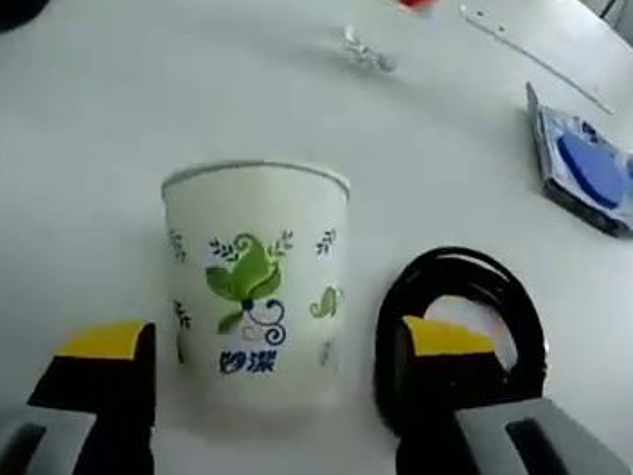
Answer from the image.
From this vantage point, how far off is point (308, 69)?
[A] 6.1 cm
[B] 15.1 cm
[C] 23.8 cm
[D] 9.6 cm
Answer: [C] 23.8 cm
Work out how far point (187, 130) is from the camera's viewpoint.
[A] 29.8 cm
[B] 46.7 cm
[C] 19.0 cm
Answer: [C] 19.0 cm
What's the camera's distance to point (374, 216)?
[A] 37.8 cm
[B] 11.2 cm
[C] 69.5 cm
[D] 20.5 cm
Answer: [D] 20.5 cm
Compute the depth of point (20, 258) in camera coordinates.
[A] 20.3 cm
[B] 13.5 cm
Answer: [B] 13.5 cm
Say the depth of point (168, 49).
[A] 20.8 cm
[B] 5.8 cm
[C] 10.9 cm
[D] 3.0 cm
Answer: [A] 20.8 cm
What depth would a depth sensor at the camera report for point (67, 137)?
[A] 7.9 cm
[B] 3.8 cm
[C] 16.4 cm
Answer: [C] 16.4 cm
